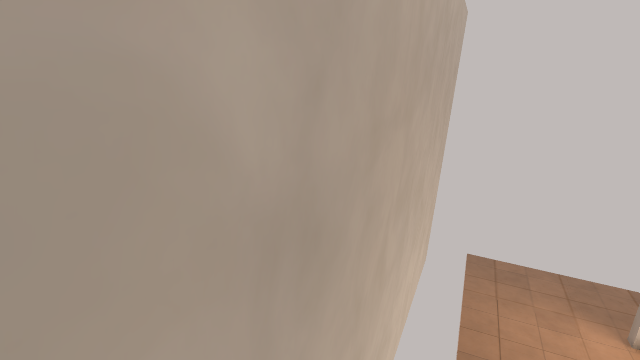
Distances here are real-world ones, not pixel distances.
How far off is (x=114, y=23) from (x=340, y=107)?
52.2 cm

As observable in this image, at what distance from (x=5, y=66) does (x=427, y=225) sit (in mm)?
3670

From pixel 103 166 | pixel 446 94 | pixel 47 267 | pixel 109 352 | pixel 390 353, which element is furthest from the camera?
pixel 446 94

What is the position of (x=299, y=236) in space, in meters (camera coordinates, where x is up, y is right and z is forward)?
(-0.098, -0.035, 0.684)

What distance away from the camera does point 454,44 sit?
9.610 ft

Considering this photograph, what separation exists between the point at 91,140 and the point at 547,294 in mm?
4462

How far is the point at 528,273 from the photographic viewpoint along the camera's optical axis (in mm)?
4262

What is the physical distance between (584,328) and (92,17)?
417.1 centimetres

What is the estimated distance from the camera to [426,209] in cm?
321.7

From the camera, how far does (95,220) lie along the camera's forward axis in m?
0.29

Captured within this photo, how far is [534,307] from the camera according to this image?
3.63 meters

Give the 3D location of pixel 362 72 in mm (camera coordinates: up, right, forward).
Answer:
(234, 92, 862)

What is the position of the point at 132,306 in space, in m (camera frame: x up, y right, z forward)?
(-0.110, -0.162, 0.343)

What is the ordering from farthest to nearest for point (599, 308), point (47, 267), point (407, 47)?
point (599, 308)
point (407, 47)
point (47, 267)

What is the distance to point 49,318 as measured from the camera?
27.2cm

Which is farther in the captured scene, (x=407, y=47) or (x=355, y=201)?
(x=407, y=47)

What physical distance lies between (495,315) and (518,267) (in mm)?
1151

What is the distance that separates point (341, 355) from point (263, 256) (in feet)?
2.45

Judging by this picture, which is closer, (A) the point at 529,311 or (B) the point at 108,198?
(B) the point at 108,198

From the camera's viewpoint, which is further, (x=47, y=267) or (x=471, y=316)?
(x=471, y=316)

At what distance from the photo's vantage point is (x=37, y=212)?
251 millimetres

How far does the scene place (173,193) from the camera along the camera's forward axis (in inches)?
14.43

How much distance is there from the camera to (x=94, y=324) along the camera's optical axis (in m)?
0.31
